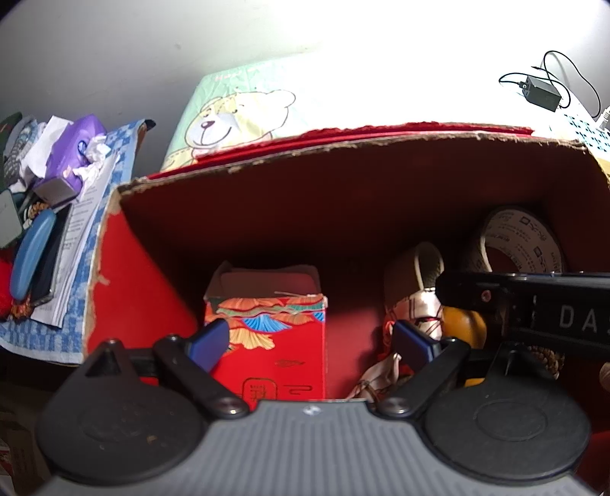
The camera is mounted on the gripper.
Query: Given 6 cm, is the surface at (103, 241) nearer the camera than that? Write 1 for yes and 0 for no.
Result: 0
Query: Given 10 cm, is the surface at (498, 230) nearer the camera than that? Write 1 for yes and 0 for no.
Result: 0
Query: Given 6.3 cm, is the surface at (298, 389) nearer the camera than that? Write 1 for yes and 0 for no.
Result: 0
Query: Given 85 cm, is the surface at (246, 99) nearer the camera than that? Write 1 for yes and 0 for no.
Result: 1
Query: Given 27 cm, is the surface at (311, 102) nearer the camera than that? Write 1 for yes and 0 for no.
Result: 0
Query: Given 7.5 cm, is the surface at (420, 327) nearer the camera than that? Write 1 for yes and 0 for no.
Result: 0
